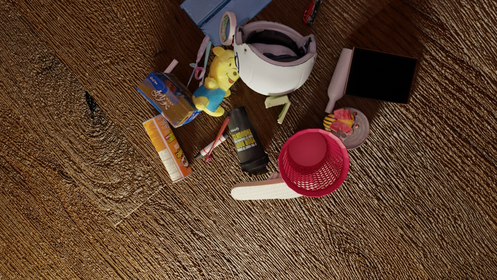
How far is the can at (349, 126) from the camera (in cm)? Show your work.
Edge pixels: (333, 110), (365, 140)
True span across the line of sight ≈ 13.6 cm
Span in the image = √((365 − 333)² + (140 − 110)²) = 44 px
Focal length ≈ 360 px
Distance from the camera = focal length × true span ÷ span in the image = 360 × 13.6 ÷ 44 = 111.3 cm
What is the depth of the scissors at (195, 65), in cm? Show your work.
Edge pixels: (208, 35), (187, 87)
True span across the line of sight ≈ 16.8 cm
Span in the image = √((208 − 187)² + (87 − 35)²) = 56 px
Distance from the camera = focal length × true span ÷ span in the image = 360 × 16.8 ÷ 56 = 108.0 cm
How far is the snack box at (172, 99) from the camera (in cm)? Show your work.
Edge pixels: (148, 75), (193, 120)
True span across the line of sight ≈ 18.9 cm
Span in the image = √((193 − 148)² + (120 − 75)²) = 64 px
Distance from the camera = focal length × true span ÷ span in the image = 360 × 18.9 ÷ 64 = 106.3 cm
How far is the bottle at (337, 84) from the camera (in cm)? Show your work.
Edge pixels: (344, 48), (330, 113)
True span across the line of sight ≈ 20.3 cm
Span in the image = √((344 − 330)² + (113 − 48)²) = 66 px
Distance from the camera = focal length × true span ÷ span in the image = 360 × 20.3 ÷ 66 = 110.7 cm
